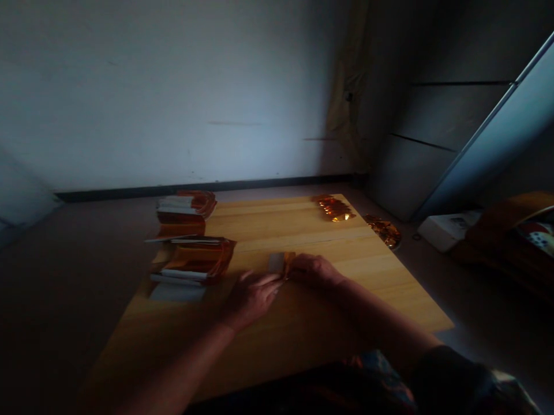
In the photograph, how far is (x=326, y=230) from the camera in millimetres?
549

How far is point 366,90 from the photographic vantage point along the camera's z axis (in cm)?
113.5

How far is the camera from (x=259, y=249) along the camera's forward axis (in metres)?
0.51

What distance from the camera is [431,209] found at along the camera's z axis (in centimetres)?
107.1

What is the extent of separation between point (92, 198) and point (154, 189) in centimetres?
48.7

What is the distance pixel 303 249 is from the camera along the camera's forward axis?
0.49 m

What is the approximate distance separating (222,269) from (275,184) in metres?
1.58

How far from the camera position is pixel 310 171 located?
171.1 cm

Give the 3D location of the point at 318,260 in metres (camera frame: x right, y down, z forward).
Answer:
(0.091, 0.153, 0.387)

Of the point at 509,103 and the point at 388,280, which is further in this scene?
the point at 509,103

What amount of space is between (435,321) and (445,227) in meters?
1.00

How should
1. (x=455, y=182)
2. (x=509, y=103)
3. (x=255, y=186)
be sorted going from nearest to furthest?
(x=509, y=103) < (x=455, y=182) < (x=255, y=186)

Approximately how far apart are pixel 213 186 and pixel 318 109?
1.19 m

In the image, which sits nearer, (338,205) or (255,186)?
(338,205)

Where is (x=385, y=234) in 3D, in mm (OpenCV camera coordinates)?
(664, 219, 1018)

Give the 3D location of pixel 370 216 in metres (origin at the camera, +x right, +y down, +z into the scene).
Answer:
(0.668, 0.090, 1.202)

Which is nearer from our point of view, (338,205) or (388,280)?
(388,280)

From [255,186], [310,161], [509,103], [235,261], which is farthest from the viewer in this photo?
[255,186]

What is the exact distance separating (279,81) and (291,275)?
1.55m

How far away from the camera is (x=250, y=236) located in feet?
1.81

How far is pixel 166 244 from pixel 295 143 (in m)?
1.37

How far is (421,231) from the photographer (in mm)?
1116

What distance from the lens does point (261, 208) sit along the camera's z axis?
0.68 metres
